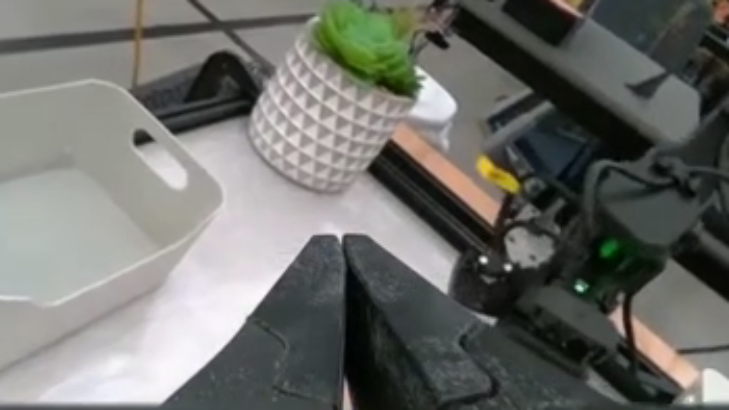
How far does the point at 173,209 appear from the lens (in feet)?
1.562

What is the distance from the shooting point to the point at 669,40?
2219 millimetres

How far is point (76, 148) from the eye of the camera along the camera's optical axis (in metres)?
0.487

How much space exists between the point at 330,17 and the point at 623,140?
1.952 feet

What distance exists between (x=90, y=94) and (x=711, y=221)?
0.909 meters

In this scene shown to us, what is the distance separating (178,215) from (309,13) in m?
3.190

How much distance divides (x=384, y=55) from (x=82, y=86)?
274 mm

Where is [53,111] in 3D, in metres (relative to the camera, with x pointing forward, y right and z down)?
(0.442, -0.217, -0.065)

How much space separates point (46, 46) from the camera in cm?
206.0

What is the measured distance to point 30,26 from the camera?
2.081 metres

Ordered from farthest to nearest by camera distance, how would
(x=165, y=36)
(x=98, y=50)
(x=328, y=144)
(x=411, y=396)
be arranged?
1. (x=165, y=36)
2. (x=98, y=50)
3. (x=328, y=144)
4. (x=411, y=396)

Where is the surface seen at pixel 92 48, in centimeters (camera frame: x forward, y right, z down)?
(219.5, -93.9, -53.7)

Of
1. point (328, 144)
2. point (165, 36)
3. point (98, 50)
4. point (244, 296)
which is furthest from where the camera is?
point (165, 36)

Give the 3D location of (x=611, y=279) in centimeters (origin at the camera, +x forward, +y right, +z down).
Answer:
(52.4, 17.8, 5.3)

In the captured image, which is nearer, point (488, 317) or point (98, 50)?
point (488, 317)

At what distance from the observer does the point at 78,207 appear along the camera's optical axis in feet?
1.559

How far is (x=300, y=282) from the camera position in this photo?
3.31 inches

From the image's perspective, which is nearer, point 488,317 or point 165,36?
point 488,317

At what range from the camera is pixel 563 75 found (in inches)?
40.59

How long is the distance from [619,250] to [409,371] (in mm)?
467

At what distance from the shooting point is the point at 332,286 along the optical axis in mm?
83

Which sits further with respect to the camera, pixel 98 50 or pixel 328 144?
pixel 98 50

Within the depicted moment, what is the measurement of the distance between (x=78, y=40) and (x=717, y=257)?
198.9 centimetres
